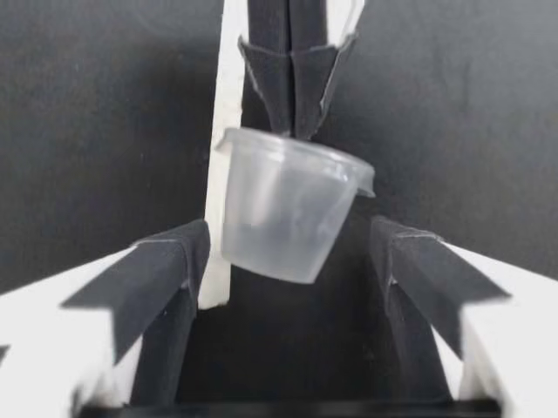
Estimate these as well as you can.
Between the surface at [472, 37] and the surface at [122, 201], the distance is 5.3 inches.
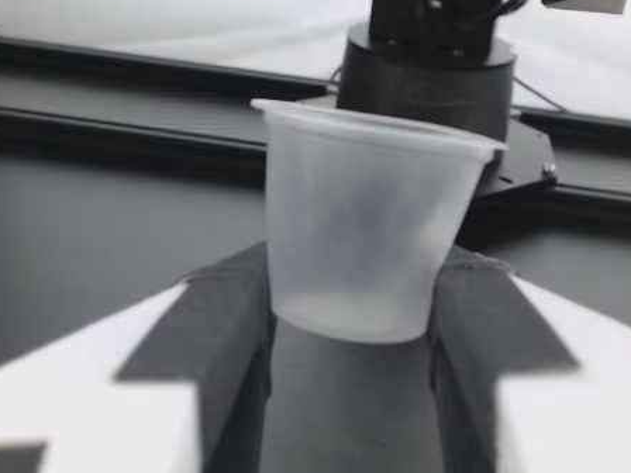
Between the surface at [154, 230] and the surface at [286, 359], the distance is 5.9 inches.
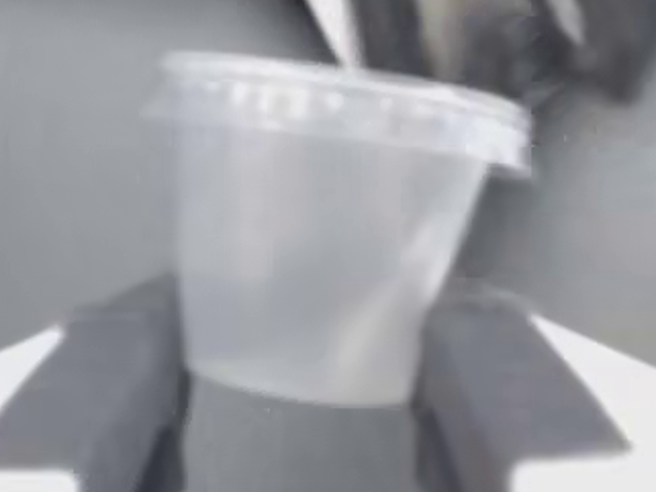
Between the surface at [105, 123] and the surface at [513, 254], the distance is 6.2 inches.
